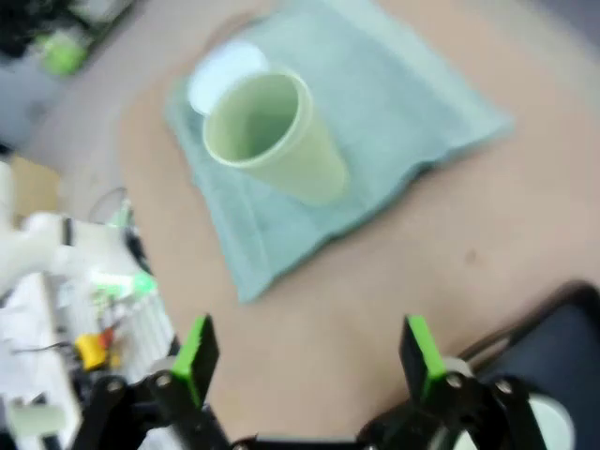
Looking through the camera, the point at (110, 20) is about two hundred seventy-six centimetres away.
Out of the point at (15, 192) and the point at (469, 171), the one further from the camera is the point at (15, 192).
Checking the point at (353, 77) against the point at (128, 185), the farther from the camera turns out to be the point at (128, 185).
